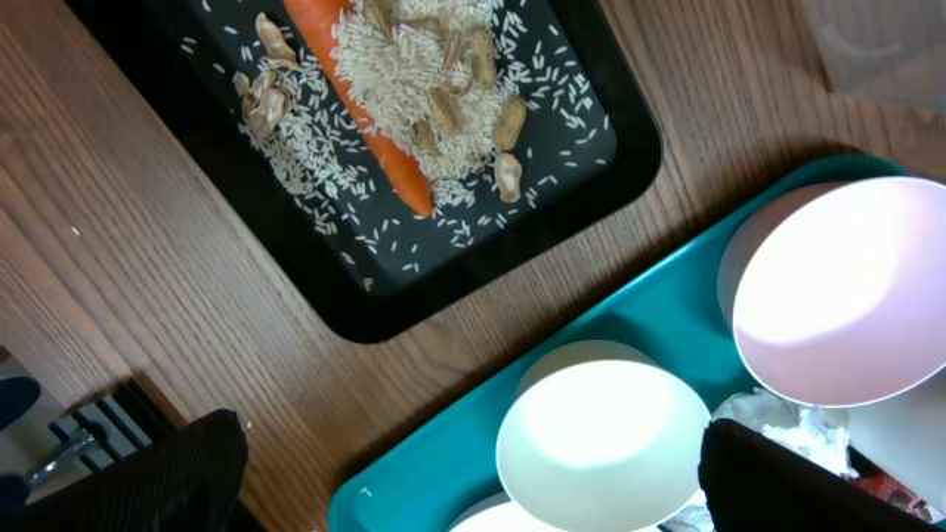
closest to end effector among the carrot located at [317, 27] and the shallow black rectangular tray located at [139, 27] - The carrot.
the white bowl located at [599, 444] z-depth - 31 cm.
the white bowl located at [599, 444] horizontal offset from tool tip - 8 cm right.
